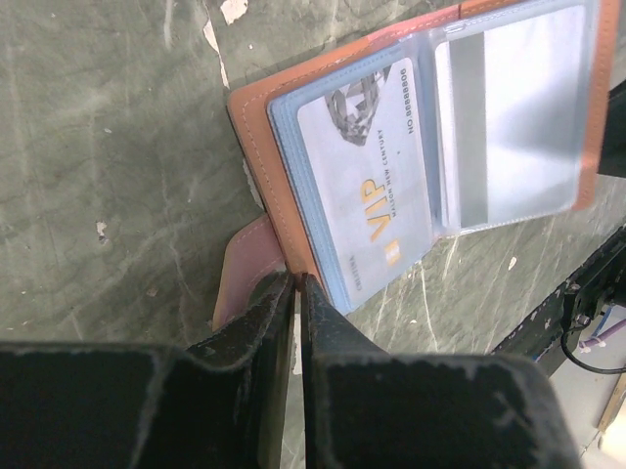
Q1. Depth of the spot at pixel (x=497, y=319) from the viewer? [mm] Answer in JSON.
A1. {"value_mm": 284}

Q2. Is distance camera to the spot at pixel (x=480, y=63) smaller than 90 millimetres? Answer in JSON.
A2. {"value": false}

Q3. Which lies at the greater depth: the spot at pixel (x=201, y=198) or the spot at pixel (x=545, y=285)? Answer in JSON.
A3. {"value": "spot at pixel (x=545, y=285)"}

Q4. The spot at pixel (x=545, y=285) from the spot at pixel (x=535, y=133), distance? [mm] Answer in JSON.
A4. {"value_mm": 210}

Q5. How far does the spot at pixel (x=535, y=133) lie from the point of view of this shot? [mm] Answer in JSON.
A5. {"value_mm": 160}

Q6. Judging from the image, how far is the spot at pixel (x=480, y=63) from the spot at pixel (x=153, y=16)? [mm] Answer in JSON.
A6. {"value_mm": 116}

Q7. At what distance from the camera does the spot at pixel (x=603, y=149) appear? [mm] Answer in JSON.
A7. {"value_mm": 178}

